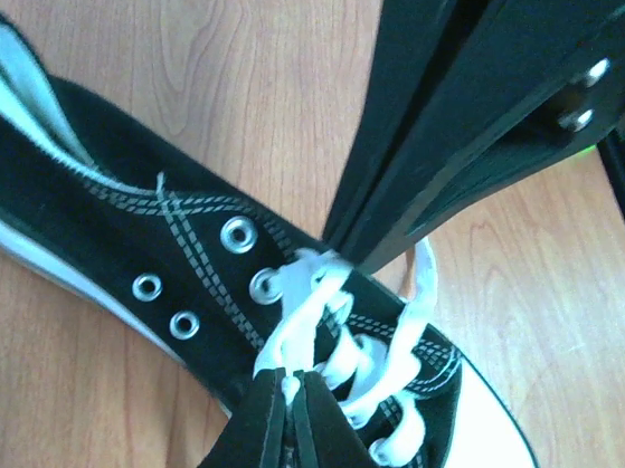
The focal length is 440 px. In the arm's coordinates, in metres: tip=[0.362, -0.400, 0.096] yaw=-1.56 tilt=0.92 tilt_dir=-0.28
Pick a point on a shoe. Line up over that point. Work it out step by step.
Shoe: at (87, 198)
Where the gripper would land: (289, 397)
Gap right in the picture ~ -0.052 m
Gap up in the picture ~ 0.056 m
Picture right, in the arm's axes = (cos(yaw), sin(yaw)) = (cos(-1.56), sin(-1.56)) = (0.011, -1.000)
Picture up, in the arm's axes = (-sin(yaw), cos(yaw)) = (1.000, 0.011)
Move = gap right * picture right + gap up * picture up = -0.052 * (0.011, -1.000) + 0.056 * (1.000, 0.011) = (0.055, 0.053) m
Goal = tip + move = (0.362, -0.400) + (0.055, 0.053) = (0.417, -0.347) m
Length of the move = sqrt(0.055**2 + 0.053**2) = 0.076 m
Lined up already (within 0.02 m)? 0.076 >= 0.02, so no
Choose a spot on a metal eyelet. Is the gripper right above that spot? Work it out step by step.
Metal eyelet: at (239, 235)
Where the gripper would land: (289, 397)
Gap right in the picture ~ -0.009 m
Gap up in the picture ~ 0.044 m
Picture right, in the arm's axes = (cos(yaw), sin(yaw)) = (cos(-1.56), sin(-1.56)) = (0.011, -1.000)
Picture up, in the arm's axes = (-sin(yaw), cos(yaw)) = (1.000, 0.011)
Move = gap right * picture right + gap up * picture up = -0.009 * (0.011, -1.000) + 0.044 * (1.000, 0.011) = (0.044, 0.009) m
Goal = tip + move = (0.362, -0.400) + (0.044, 0.009) = (0.406, -0.391) m
Length of the move = sqrt(0.044**2 + 0.009**2) = 0.045 m
Lined up (within 0.02 m)? 0.045 >= 0.02, so no
